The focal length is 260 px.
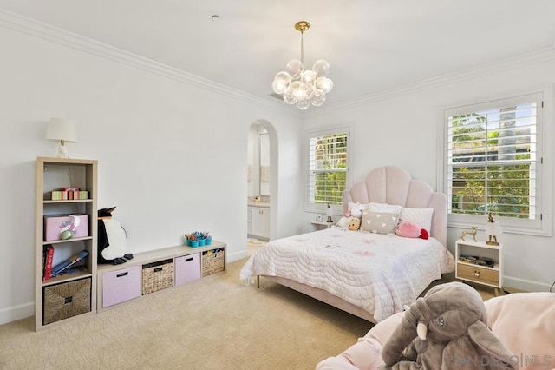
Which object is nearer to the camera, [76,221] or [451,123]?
[76,221]

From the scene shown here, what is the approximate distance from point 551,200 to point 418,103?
6.36 ft

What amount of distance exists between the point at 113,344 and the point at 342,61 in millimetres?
3658

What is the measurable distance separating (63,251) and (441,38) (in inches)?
175

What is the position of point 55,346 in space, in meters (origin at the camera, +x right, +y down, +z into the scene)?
(-1.74, 1.27, 2.05)

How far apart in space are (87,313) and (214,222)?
1.85m

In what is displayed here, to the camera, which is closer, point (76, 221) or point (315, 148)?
point (76, 221)

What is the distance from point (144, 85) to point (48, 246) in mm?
2036

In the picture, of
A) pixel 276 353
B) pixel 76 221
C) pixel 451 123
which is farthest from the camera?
pixel 451 123

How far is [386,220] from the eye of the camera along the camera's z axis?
354 cm

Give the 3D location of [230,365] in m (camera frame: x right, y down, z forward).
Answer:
(-0.34, 1.28, 1.86)

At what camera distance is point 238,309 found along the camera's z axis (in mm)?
2658

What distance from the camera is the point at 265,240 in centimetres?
569

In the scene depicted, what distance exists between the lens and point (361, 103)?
14.8 ft

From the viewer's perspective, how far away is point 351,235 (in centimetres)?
338

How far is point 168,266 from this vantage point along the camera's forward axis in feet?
10.3

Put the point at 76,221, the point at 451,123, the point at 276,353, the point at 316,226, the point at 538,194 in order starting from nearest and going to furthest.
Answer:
the point at 276,353 → the point at 76,221 → the point at 538,194 → the point at 451,123 → the point at 316,226

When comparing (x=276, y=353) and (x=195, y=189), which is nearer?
(x=276, y=353)

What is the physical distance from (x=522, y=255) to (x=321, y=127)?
136 inches

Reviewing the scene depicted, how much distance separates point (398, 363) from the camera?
1084 millimetres

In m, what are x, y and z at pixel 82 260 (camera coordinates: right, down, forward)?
(-2.04, 0.79, 2.74)

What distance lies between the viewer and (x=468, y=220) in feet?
11.3

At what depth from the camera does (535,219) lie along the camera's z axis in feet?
9.84
